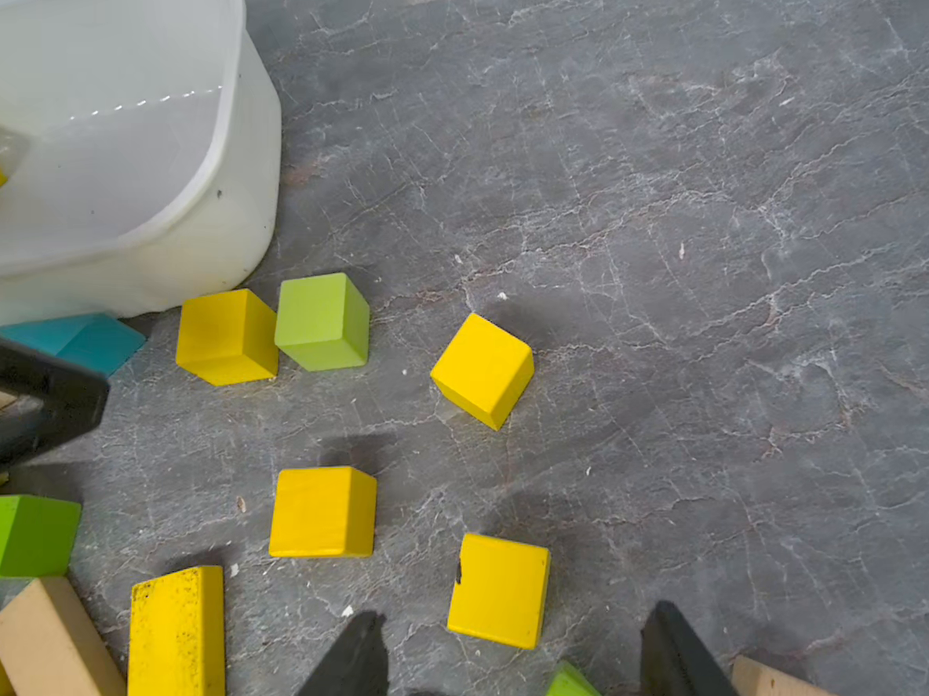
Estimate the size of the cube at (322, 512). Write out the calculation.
Actual size ≈ 3.7 cm
Endpoints: (273, 512), (374, 512)
Size in pixels = 374 - 273 = 101 px
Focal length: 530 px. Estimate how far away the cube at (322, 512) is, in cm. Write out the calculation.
Distance = focal length × actual size / size in pixels = 530 × 3.7 / 101 = 19.4 cm
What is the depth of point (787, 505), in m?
0.21
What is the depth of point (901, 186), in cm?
25.0
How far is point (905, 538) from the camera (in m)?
0.20
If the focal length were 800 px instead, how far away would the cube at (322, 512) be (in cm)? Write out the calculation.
Distance = focal length × actual size / size in pixels = 800 × 3.7 / 101 = 29.3 cm
